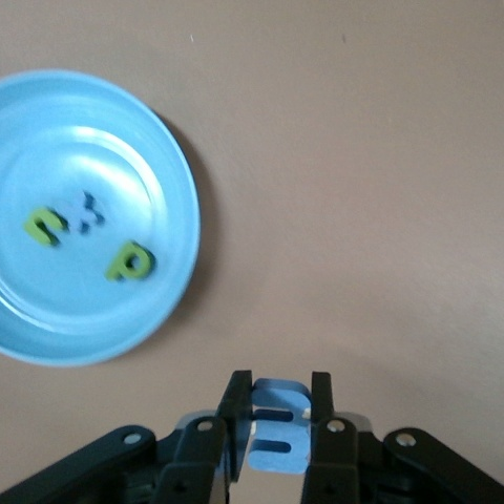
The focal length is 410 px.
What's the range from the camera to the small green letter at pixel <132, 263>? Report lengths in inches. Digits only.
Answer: 11.6
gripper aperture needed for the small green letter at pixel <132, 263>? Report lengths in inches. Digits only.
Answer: 1.0
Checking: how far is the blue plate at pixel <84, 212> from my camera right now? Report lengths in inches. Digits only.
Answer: 11.5
